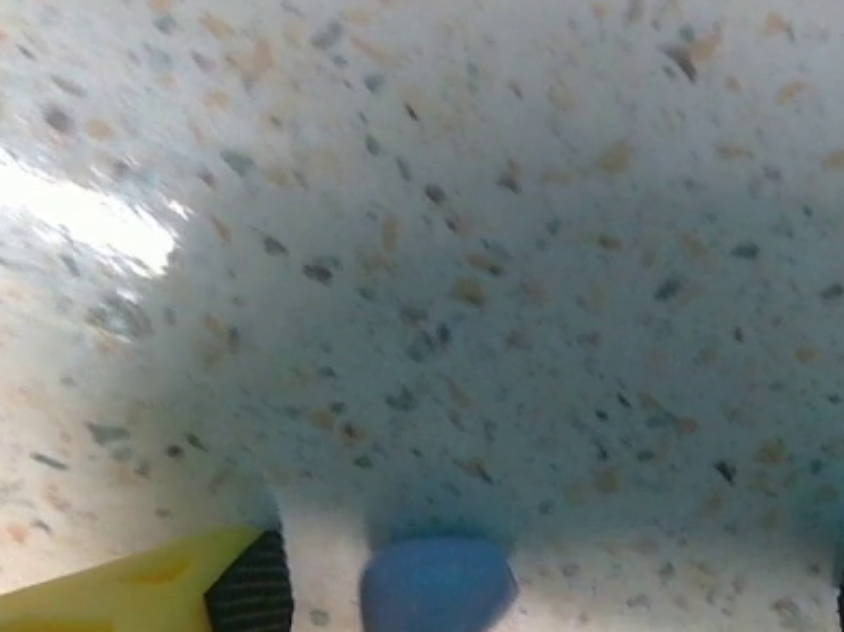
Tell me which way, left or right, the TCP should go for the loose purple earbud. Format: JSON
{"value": "left"}
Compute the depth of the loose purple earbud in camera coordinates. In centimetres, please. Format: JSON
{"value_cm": 8.6}
